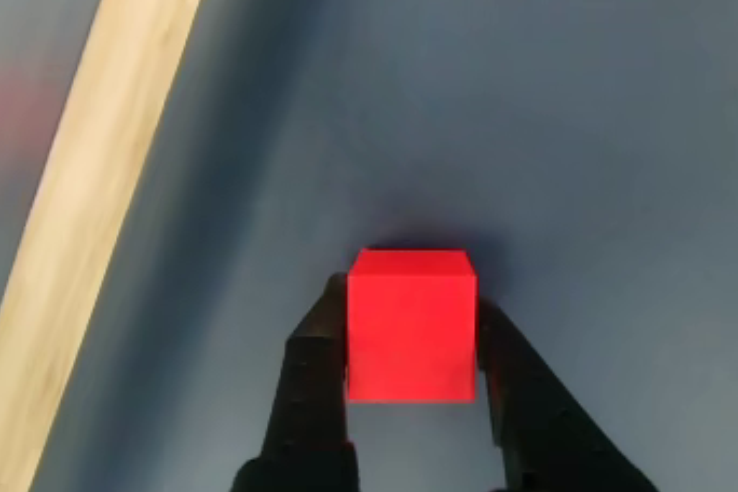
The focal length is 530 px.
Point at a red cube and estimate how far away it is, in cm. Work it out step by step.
Location: (413, 298)
Opposite edges: (348, 326), (475, 326)
Apparent span = 475 − 348 = 127 px
Real span ≈ 3.0 cm
Depth = focal length × real span ÷ apparent span = 530 × 3.0 ÷ 127 = 12.5 cm
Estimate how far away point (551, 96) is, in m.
0.147
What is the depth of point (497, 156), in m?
0.150
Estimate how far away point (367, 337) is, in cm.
12.5
